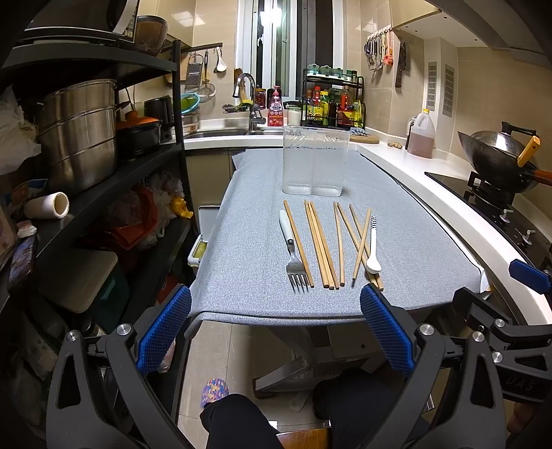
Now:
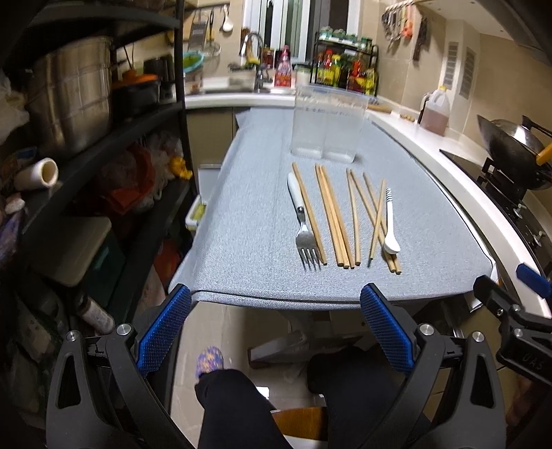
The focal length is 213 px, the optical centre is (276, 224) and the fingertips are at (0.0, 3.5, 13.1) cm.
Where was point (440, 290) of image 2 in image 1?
[424, 301]
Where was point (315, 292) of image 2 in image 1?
[303, 309]
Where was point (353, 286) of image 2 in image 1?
[338, 303]
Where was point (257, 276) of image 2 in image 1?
[253, 299]
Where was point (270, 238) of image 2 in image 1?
[264, 267]
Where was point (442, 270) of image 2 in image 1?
[426, 283]
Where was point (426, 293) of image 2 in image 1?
[409, 305]
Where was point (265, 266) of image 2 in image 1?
[260, 290]
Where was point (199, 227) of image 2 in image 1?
[201, 261]
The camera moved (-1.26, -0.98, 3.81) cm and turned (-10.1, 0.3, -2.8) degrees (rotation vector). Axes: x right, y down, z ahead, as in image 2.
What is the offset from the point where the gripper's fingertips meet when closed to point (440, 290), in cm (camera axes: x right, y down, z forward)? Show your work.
Same point in image 1: (424, 301)
Lens distortion: too large to triangulate
Depth by eye ≈ 19.9 cm
Right of the camera ≈ 20.7 cm
Down from the camera ≈ 8.2 cm
Offset = (right, down, depth) − fingertips = (20.7, 8.2, 19.9) − (0.0, 3.5, 13.1) = (20.7, 4.7, 6.8) cm
Between the fingers? no
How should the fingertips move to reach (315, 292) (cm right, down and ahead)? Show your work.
Same point in image 1: (303, 309)
Lens distortion: too large to triangulate
Depth by eye ≈ 19.7 cm
Right of the camera ≈ 3.8 cm
Down from the camera ≈ 6.5 cm
Offset = (right, down, depth) − fingertips = (3.8, 6.5, 19.7) − (0.0, 3.5, 13.1) = (3.8, 3.0, 6.6) cm
Between the fingers? no
